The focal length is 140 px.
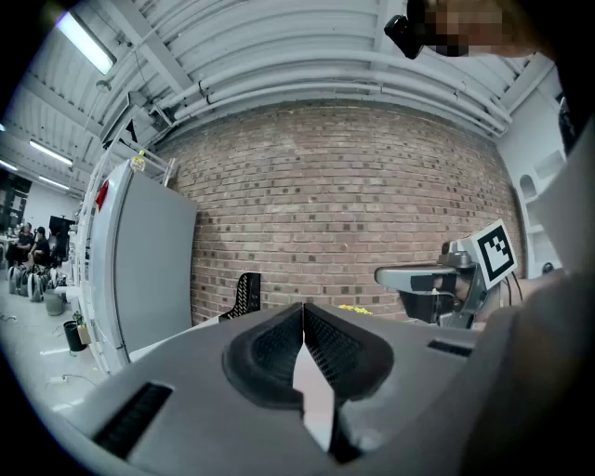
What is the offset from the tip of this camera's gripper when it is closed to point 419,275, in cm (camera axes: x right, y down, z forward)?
(12.8, -0.8, 1.6)

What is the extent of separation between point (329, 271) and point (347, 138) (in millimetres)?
920

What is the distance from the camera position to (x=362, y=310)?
0.629m

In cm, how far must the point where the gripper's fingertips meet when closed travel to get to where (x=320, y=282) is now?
67.7

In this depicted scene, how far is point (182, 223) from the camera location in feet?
2.395

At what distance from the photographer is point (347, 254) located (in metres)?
0.750

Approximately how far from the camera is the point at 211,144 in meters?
1.024

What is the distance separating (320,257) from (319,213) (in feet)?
0.843

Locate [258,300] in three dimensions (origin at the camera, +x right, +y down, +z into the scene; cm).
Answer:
(-23.6, 38.2, 76.2)

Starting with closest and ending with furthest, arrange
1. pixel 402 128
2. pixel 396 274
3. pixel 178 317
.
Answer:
1. pixel 396 274
2. pixel 178 317
3. pixel 402 128

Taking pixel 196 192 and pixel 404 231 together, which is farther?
pixel 196 192

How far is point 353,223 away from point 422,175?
65.8 cm

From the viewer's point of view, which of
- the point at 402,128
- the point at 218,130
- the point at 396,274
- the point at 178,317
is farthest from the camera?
the point at 218,130

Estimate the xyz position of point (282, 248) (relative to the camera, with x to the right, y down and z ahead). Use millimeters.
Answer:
(-99, 75, 801)

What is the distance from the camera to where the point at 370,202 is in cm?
77.5

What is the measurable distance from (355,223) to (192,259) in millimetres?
1126

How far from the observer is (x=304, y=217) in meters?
0.812

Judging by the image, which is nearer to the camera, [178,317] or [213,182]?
[178,317]

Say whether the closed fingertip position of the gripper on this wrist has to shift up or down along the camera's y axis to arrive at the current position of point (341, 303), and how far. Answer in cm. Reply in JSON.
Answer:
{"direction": "down", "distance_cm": 32.2}

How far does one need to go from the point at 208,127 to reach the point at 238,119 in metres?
0.365

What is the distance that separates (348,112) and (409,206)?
903mm

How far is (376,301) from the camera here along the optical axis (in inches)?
27.13

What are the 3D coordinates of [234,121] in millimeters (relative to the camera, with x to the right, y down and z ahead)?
(-607, -1080, 1036)

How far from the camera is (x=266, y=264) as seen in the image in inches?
31.46

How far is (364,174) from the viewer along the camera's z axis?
804 mm

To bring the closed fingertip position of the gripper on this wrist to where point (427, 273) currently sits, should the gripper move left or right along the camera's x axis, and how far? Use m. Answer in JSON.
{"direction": "right", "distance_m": 0.134}

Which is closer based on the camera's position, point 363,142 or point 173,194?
point 173,194
